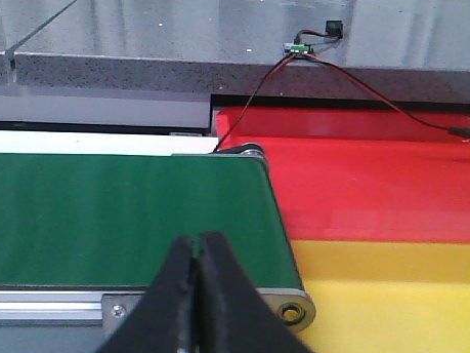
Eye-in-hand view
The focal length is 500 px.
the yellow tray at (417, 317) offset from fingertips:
right 0.146 m, down 0.167 m, forward 0.185 m
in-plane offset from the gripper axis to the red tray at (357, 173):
right 0.161 m, down 0.150 m
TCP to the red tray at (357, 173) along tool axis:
0.380 m
